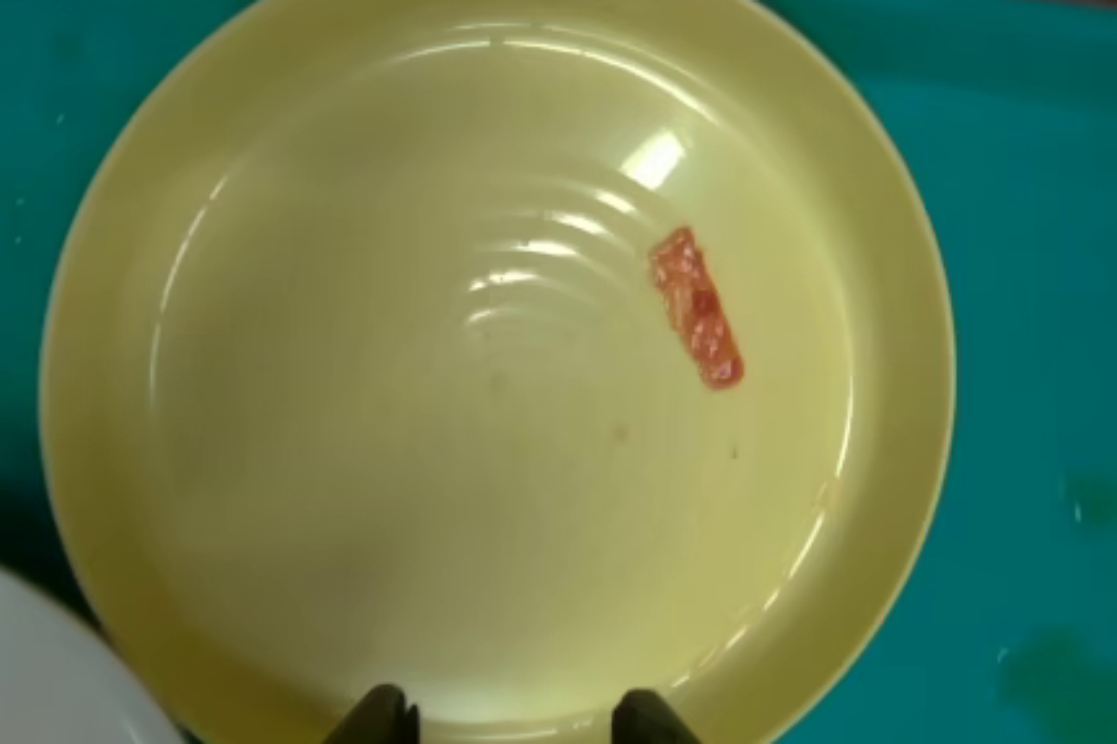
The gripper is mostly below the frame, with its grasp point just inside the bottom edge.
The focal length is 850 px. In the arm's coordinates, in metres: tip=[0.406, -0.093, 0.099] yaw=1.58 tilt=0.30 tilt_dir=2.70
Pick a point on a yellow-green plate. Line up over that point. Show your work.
Yellow-green plate: pixel (460, 429)
Spot straight below the gripper: (453, 491)
Offset right in the image: about 0.002 m
Offset up in the image: about 0.015 m
Image right, in the arm's axes = (cos(yaw), sin(yaw)) = (cos(1.58), sin(1.58)) = (-0.009, 1.000)
Image up, in the arm's axes = (-sin(yaw), cos(yaw)) = (-1.000, -0.009)
Move = offset right * image right + offset up * image up = 0.002 * (-0.009, 1.000) + 0.015 * (-1.000, -0.009) = (-0.015, 0.002) m
New position = tip + move = (0.406, -0.093) + (-0.015, 0.002) = (0.391, -0.091) m
Distance to move = sqrt((-0.015)^2 + 0.002^2) = 0.015 m
Lined up to begin with (within 0.02 m)? 0.015 < 0.02, so yes
